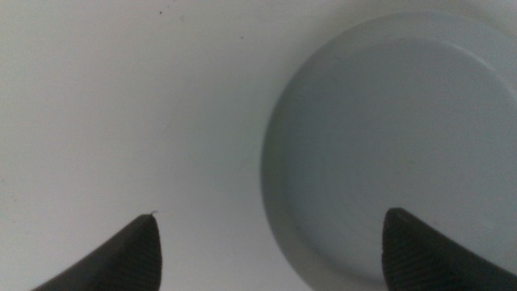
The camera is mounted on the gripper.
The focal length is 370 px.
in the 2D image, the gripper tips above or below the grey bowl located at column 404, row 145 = below
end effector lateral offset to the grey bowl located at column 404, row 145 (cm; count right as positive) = 9
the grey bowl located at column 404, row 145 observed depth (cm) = 23
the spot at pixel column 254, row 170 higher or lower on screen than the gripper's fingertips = higher
